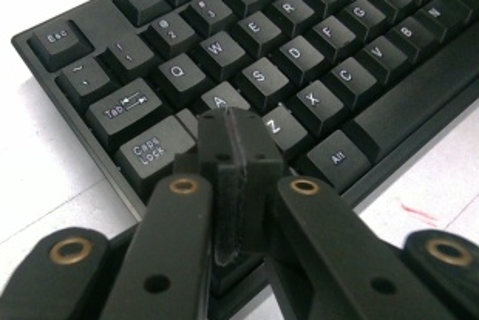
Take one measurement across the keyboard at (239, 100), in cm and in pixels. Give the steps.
True size ≈ 15.9 cm
Endpoints: (53, 100), (472, 100)
Apparent size = 472 − 53 = 419 px
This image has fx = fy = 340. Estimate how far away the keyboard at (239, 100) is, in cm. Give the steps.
Distance from the camera = focal length × true size / apparent size = 340 × 15.9 / 419 = 12.9 cm
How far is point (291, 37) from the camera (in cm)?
13.5
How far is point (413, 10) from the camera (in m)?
0.147
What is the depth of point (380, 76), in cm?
12.9
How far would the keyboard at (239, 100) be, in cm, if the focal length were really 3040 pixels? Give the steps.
Distance from the camera = focal length × true size / apparent size = 3040 × 15.9 / 419 = 115.4 cm
